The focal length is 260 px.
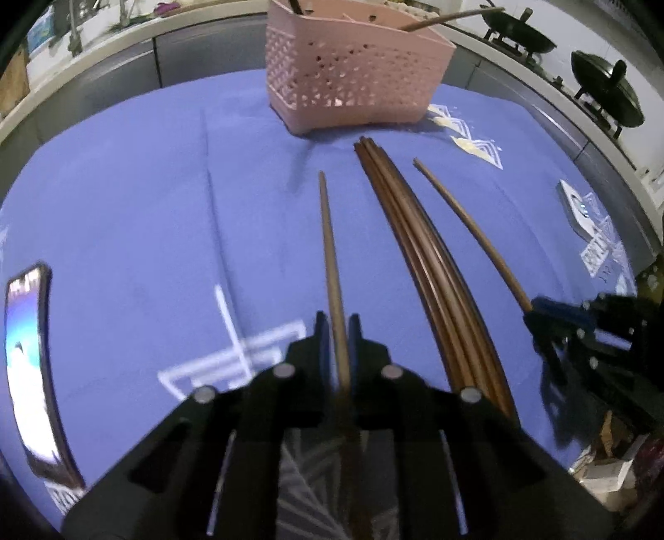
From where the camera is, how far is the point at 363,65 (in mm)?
151

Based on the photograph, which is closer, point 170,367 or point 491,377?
point 170,367

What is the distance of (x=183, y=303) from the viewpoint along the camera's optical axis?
0.116 meters

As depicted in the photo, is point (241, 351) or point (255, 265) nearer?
point (241, 351)

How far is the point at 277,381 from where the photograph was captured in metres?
0.076

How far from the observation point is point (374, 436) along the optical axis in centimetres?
10.4

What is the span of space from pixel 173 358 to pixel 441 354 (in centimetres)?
14.3

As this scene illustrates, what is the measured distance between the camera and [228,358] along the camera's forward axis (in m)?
0.109

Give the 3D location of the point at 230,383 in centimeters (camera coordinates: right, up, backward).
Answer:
(-4.9, -5.6, -10.3)

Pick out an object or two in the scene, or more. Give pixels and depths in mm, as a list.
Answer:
- chopstick (330, 249): 146 mm

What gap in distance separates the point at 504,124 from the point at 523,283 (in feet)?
1.110

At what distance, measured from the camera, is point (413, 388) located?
0.072 meters

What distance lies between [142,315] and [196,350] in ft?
0.129

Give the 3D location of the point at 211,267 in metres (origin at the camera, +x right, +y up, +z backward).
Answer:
(-0.067, -0.002, -0.128)

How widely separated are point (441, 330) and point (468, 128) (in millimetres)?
279

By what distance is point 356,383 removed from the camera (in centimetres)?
7.9

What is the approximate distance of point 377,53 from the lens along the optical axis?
14.5 centimetres

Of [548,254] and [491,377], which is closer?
[491,377]
